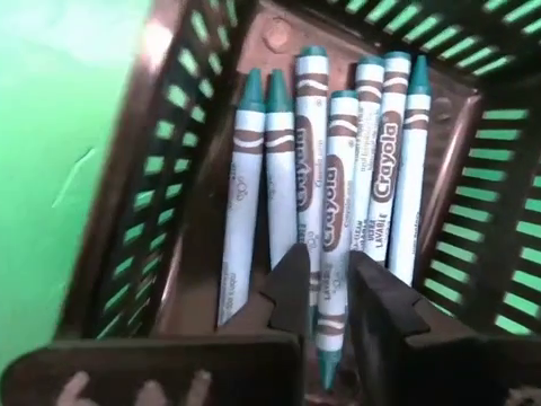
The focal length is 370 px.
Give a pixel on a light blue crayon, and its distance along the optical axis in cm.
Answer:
(324, 328), 10.8 cm

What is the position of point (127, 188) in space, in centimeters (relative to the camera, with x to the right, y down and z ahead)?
(-2.4, -0.2, 6.4)

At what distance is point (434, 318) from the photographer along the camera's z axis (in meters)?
0.064

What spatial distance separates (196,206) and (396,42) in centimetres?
8.0

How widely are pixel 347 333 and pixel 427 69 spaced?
92mm

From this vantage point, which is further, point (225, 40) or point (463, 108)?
point (463, 108)

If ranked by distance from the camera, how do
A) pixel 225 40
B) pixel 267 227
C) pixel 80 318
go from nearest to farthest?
pixel 80 318 → pixel 225 40 → pixel 267 227

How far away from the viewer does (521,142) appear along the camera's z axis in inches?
4.22

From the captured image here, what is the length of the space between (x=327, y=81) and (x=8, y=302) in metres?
0.109

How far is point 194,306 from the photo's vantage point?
0.381ft

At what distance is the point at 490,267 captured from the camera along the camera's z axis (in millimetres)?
105

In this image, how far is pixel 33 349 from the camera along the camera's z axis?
0.108m

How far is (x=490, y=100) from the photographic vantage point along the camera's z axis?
120mm

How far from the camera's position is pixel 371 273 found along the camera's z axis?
84 mm

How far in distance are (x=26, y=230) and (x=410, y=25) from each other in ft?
0.401

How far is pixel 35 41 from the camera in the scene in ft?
0.320

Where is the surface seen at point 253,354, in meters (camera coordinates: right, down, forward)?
(-0.002, 0.015, 0.036)

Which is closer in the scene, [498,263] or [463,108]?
[498,263]
